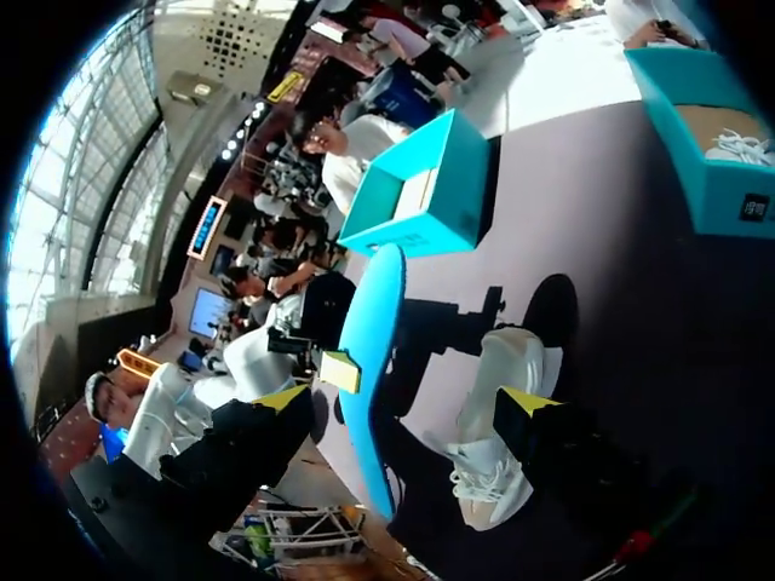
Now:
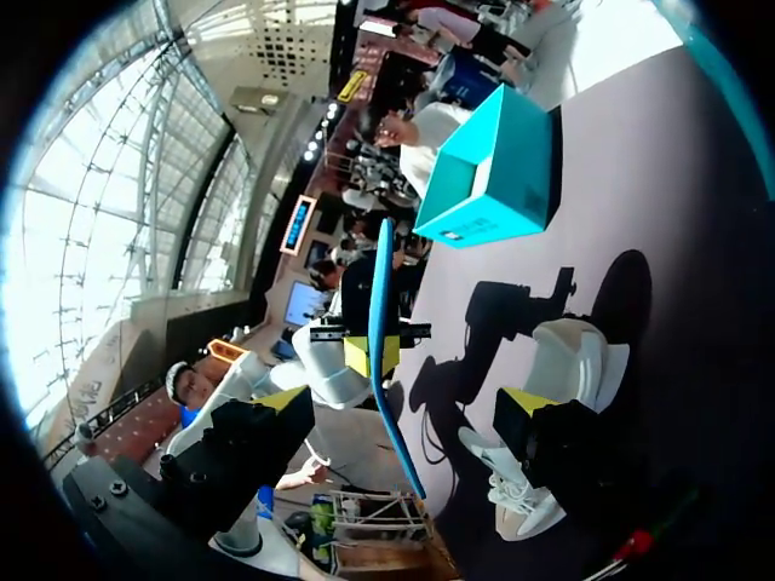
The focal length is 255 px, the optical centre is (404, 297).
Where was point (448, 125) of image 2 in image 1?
[378, 138]
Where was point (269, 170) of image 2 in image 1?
[186, 165]
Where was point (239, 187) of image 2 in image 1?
[154, 181]
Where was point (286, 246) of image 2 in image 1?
[193, 249]
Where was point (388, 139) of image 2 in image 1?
[316, 146]
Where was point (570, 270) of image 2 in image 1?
[499, 289]
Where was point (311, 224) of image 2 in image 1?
[219, 228]
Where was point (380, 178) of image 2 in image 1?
[293, 185]
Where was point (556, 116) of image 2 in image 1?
[495, 145]
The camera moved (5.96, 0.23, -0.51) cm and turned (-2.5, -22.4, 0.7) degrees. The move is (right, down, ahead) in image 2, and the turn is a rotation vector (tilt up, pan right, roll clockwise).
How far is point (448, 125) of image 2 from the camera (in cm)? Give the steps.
Same point in image 1: (378, 138)
Lens distortion: too large to triangulate
Depth by eye ≈ 101.7 cm
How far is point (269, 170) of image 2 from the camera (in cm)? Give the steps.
Same point in image 1: (186, 165)
Lens distortion: too large to triangulate
Depth by eye ≈ 530.8 cm
